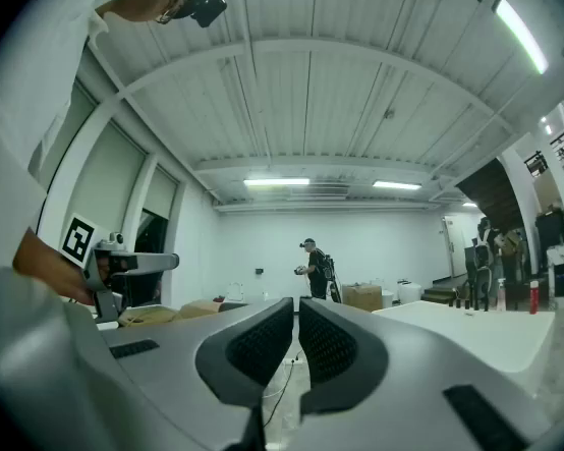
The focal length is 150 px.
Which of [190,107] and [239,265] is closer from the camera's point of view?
[190,107]

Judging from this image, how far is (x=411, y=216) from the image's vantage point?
3599mm

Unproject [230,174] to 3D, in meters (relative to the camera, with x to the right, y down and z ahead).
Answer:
(-1.048, -1.016, 2.976)

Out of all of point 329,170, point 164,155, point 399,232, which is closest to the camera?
point 164,155

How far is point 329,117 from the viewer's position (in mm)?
1685

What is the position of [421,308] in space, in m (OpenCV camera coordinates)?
(1.426, 0.891, 1.110)

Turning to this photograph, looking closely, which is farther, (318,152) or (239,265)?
(239,265)

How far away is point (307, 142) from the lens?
214.8 centimetres

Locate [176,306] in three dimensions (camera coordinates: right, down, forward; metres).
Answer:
(-1.807, 1.369, 2.214)

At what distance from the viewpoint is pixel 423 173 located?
2.242 metres

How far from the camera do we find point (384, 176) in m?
2.800

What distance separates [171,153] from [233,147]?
107.9 cm

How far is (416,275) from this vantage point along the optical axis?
3202 millimetres

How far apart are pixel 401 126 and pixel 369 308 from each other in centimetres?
317.8

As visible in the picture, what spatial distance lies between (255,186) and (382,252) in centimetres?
358.8

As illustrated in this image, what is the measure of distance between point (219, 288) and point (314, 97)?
4.193m

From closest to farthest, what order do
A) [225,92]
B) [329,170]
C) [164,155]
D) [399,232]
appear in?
[225,92] < [164,155] < [329,170] < [399,232]

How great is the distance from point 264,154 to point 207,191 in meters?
1.773

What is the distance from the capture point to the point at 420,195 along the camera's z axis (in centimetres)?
328.0

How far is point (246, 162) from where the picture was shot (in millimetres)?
2494

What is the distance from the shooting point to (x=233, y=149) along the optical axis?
233.0cm

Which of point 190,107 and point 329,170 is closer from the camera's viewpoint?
point 190,107

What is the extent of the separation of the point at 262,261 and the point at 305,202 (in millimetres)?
1754
